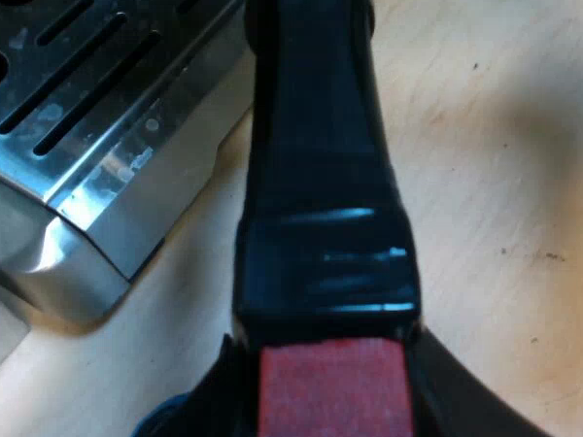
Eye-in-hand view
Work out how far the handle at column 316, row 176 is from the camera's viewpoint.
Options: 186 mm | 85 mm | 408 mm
85 mm
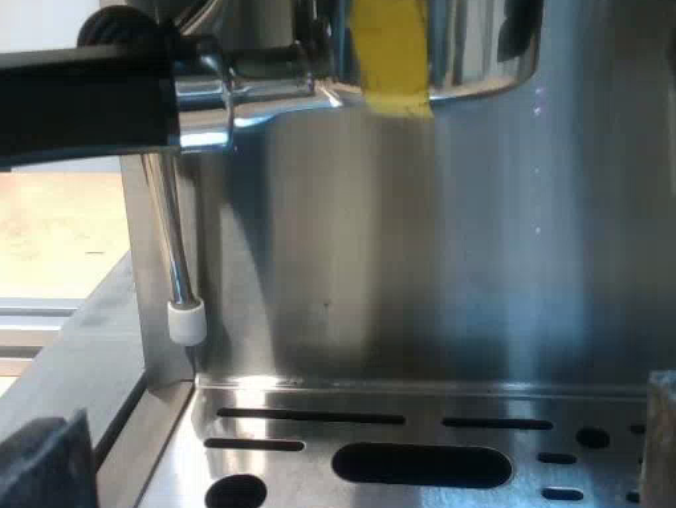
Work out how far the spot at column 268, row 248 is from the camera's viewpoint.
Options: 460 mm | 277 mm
277 mm
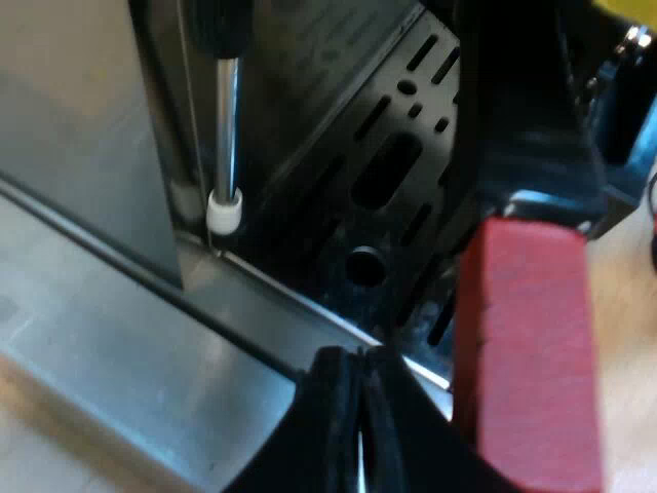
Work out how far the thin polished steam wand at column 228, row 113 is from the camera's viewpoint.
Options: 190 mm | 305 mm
190 mm
